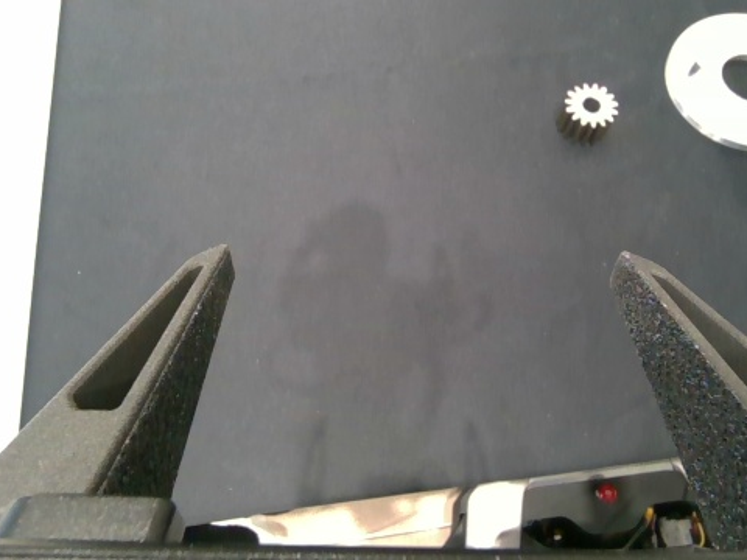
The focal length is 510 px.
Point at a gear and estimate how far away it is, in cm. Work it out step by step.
Location: (587, 114)
Edge pixels: (576, 141), (599, 86)
Span in the image = √((599 - 576)² + (141 - 86)²) = 60 px
True span ≈ 4.6 cm
Distance = focal length × true span / span in the image = 510 × 4.6 / 60 = 39.1 cm
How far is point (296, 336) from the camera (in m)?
0.377
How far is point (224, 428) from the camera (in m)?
0.356
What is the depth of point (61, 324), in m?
0.377
